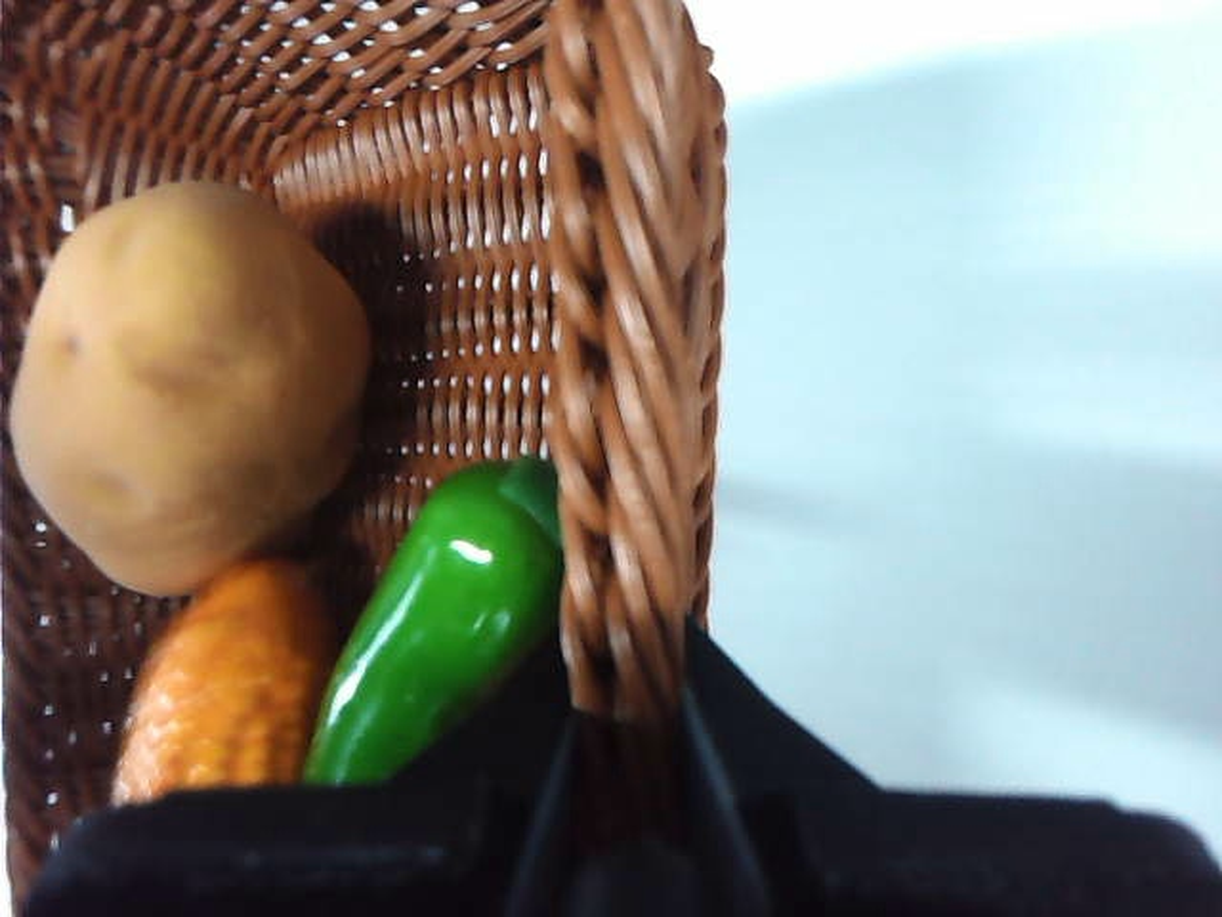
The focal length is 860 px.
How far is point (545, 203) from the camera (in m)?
0.185
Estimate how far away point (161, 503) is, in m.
0.175
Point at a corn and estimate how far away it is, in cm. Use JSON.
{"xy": [230, 677], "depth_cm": 17.0}
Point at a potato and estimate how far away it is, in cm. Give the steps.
Location: (184, 383)
Edges: (39, 502), (323, 258)
Span in pixels = √((323 − 39)² + (502 − 258)²) = 374 px
Actual span ≈ 7.6 cm
Distance from the camera = focal length × actual span ÷ span in pixels = 860 × 7.6 ÷ 374 = 17.5 cm
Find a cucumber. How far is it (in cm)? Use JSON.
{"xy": [440, 619], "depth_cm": 13.3}
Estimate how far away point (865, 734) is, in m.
0.257
